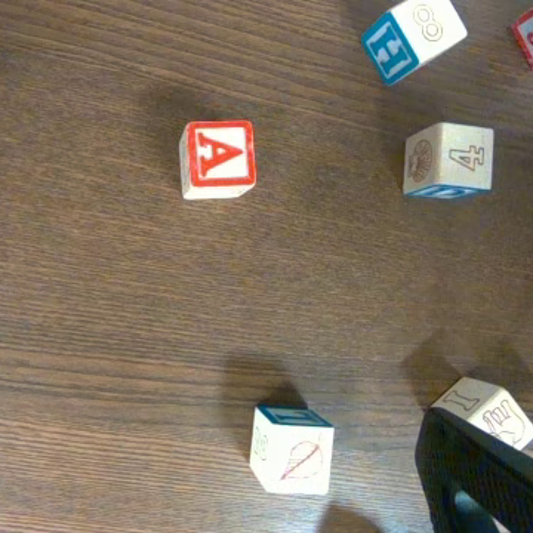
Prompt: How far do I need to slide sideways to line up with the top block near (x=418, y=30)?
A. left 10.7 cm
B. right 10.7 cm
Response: B

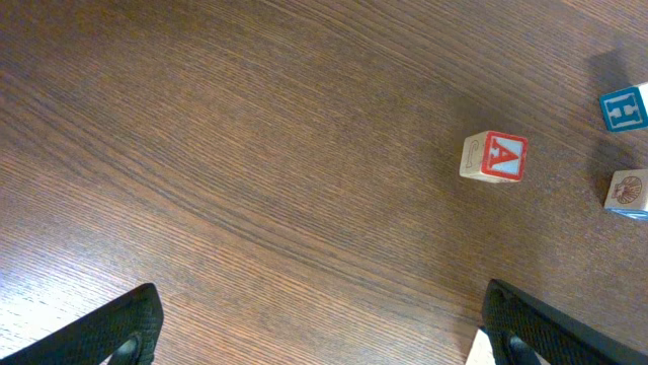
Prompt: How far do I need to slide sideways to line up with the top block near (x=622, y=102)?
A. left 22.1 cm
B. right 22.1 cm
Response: B

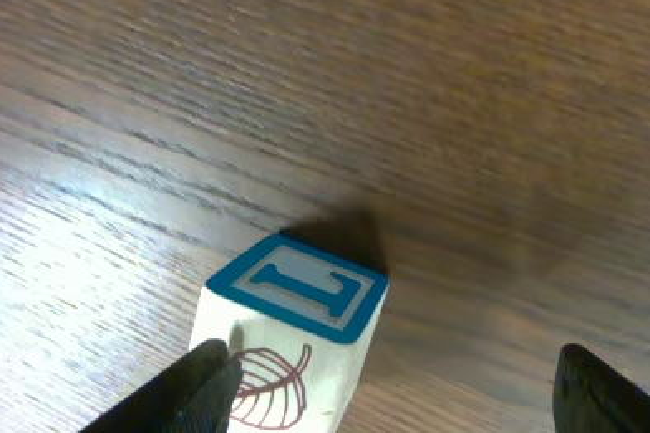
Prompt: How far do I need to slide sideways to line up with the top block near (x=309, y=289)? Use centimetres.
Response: left 1.6 cm

